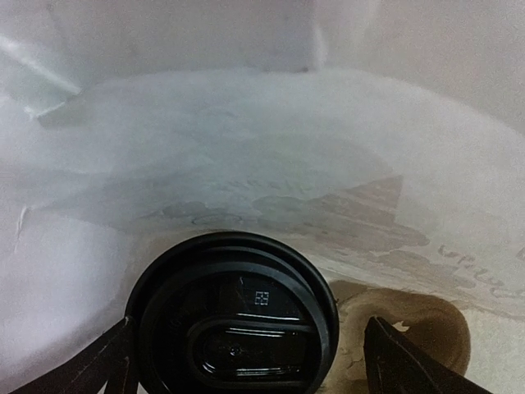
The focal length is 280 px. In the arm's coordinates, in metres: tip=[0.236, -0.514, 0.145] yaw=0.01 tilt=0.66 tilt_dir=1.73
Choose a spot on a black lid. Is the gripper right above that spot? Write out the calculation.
Black lid: at (234, 312)
Spot straight below the gripper: (255, 333)
Offset right in the picture ≈ -0.009 m
Offset up in the picture ≈ 0.008 m
Picture right, in the arm's axes = (cos(yaw), sin(yaw)) = (cos(0.01), sin(0.01)) = (1.000, 0.010)
Picture up, in the arm's axes = (-sin(yaw), cos(yaw)) = (-0.010, 1.000)
Move = offset right × picture right + offset up × picture up = -0.009 × (1.000, 0.010) + 0.008 × (-0.010, 1.000) = (-0.009, 0.008) m
Goal = tip + move = (0.236, -0.514) + (-0.009, 0.008) = (0.227, -0.506) m
Distance to move = √((-0.009)² + 0.008²) = 0.012 m
Lined up (within 0.02 m)? 0.012 < 0.02, so yes
